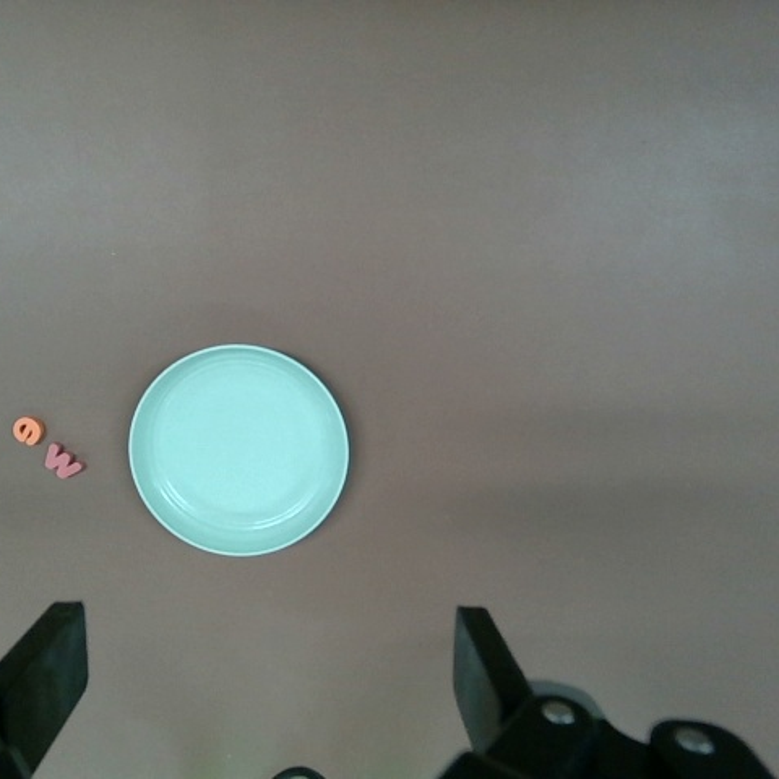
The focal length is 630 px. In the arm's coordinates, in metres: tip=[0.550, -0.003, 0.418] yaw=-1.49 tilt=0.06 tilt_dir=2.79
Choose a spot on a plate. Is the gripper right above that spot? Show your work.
Plate: pixel (239, 442)
Spot straight below the gripper: (311, 384)
Offset right in the image ≈ -0.068 m
Offset up in the image ≈ -0.057 m
Image right, in the arm's axes = (cos(yaw), sin(yaw)) = (cos(-1.49), sin(-1.49)) = (0.081, -0.997)
Image up, in the arm's axes = (-sin(yaw), cos(yaw)) = (0.997, 0.081)
Move = offset right × image right + offset up × image up = -0.068 × (0.081, -0.997) + (-0.057) × (0.997, 0.081) = (-0.062, 0.063) m
New position = tip + move = (0.550, -0.003) + (-0.062, 0.063) = (0.488, 0.060) m
Distance to move = √((-0.062)² + 0.063²) = 0.088 m
Lined up (within 0.02 m)? 0.088 ≥ 0.02, so no
